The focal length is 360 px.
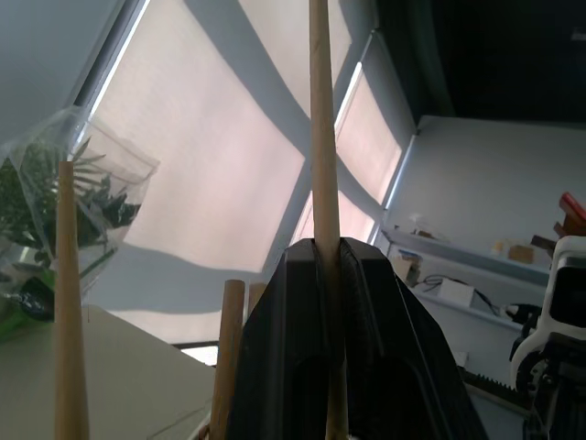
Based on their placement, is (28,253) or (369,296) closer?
(369,296)

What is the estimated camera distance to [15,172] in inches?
16.92

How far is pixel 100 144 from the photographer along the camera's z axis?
517mm

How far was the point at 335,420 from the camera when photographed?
0.262 ft

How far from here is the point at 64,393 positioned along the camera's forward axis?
9.5 centimetres

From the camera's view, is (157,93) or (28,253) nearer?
(28,253)

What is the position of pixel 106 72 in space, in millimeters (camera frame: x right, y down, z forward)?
(-438, -357, 864)

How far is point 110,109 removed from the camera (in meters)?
0.905

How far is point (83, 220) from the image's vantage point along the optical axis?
0.497 meters

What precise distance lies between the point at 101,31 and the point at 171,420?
0.840m

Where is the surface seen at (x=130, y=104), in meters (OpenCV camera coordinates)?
(-0.414, -0.304, 0.940)

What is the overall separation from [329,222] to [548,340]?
6.79 inches

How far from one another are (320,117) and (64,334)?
95 mm

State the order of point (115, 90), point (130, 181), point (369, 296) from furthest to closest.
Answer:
point (115, 90)
point (130, 181)
point (369, 296)

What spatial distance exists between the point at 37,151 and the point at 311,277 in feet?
1.597

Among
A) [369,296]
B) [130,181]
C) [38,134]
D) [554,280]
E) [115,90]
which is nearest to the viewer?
[369,296]

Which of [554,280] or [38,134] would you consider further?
[38,134]

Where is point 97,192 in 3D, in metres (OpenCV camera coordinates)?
(-0.263, -0.041, 0.495)

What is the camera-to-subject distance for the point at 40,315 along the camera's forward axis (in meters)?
0.473

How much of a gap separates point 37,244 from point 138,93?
600mm

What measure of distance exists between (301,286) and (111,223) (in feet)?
1.734

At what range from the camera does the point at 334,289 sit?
85 mm

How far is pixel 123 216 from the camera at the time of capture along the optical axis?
0.545 metres
